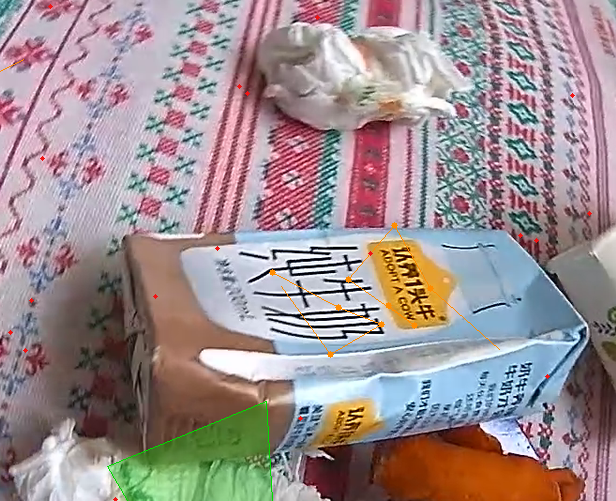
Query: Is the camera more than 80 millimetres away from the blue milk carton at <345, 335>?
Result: yes
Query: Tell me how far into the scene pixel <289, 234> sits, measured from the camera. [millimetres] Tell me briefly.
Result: In camera coordinates, pixel <289, 234> has a depth of 155 millimetres.
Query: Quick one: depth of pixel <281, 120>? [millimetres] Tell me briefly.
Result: From the lens, pixel <281, 120> is about 201 millimetres away.
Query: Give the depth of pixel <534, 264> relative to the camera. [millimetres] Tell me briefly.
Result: Pixel <534, 264> sits 168 millimetres from the camera.
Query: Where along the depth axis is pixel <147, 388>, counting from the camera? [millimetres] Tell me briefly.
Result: Pixel <147, 388> appears at a camera distance of 108 millimetres.
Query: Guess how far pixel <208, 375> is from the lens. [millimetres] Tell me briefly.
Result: Pixel <208, 375> is at a depth of 108 millimetres.
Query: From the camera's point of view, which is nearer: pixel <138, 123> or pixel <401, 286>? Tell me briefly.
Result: Of the two, pixel <138, 123> and pixel <401, 286>, the one nearest the camera is pixel <401, 286>.
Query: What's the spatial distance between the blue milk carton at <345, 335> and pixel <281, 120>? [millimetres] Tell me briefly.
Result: The distance of the blue milk carton at <345, 335> from pixel <281, 120> is about 94 millimetres.
